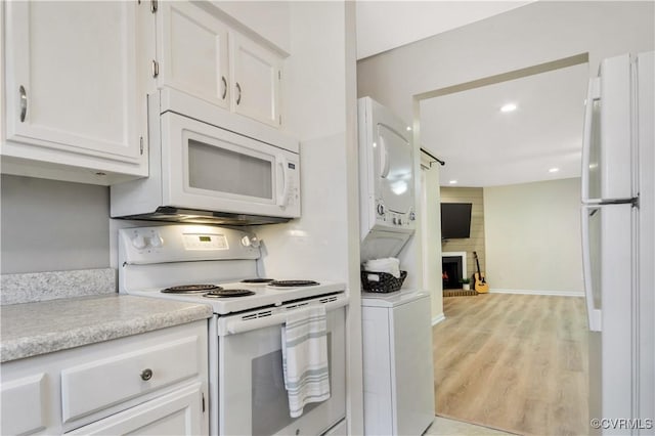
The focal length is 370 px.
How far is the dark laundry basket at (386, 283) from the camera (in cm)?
211.3
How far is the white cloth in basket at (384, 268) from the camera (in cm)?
216.0
